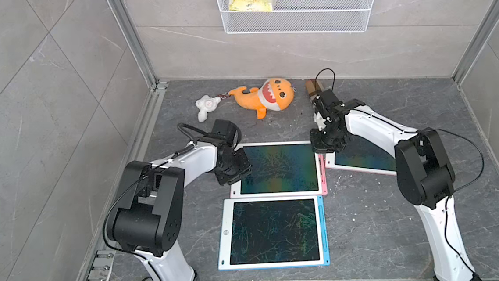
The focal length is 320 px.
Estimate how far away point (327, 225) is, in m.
0.875
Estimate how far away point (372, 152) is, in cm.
101.4
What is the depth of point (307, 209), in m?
0.901
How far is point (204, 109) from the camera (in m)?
1.108
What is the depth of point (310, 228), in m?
0.867
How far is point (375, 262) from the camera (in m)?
0.819
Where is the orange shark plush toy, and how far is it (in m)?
(274, 94), 1.070 m
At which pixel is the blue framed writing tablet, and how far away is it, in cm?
(260, 232), 86.0 cm
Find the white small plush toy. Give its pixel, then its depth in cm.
(205, 105), 110.0 cm
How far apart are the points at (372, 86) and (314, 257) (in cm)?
66.0
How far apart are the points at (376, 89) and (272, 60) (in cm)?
40.7
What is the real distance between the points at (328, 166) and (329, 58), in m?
0.422
